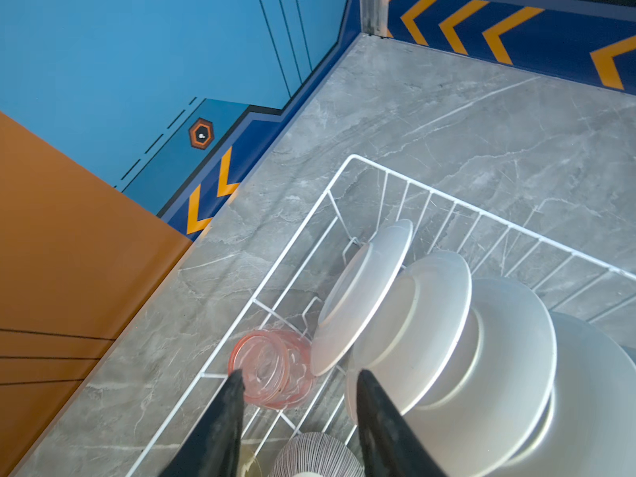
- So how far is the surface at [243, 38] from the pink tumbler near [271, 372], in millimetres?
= 424
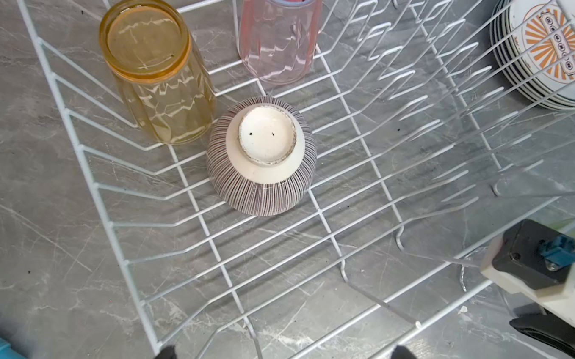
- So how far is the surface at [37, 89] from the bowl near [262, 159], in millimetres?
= 258
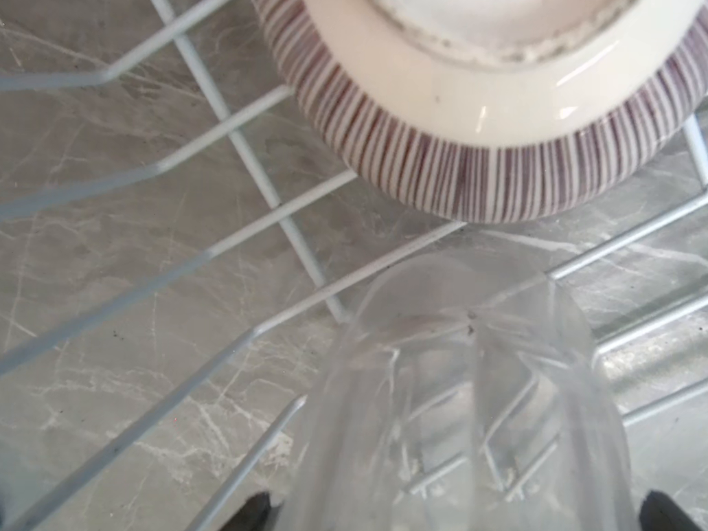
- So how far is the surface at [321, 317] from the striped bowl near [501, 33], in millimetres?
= 124
